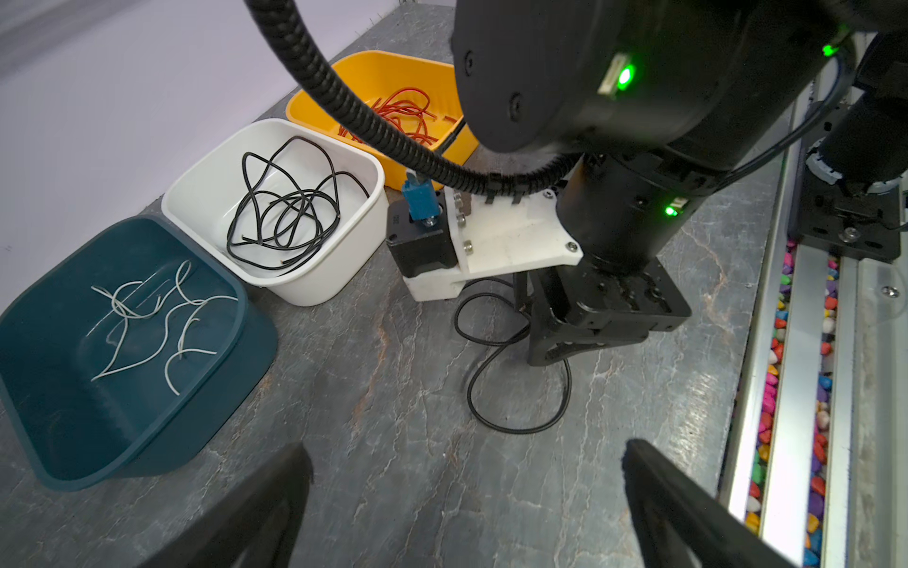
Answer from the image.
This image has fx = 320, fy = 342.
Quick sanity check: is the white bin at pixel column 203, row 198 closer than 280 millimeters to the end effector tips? nope
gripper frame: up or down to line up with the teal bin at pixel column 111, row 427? Move down.
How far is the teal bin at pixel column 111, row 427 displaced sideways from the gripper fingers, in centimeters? My estimate is 30.6 centimeters to the left.
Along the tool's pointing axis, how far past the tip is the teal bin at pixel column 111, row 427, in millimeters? It's 140 millimeters.
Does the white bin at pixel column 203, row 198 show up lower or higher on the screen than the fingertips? In the frame, the white bin at pixel column 203, row 198 appears higher than the fingertips.
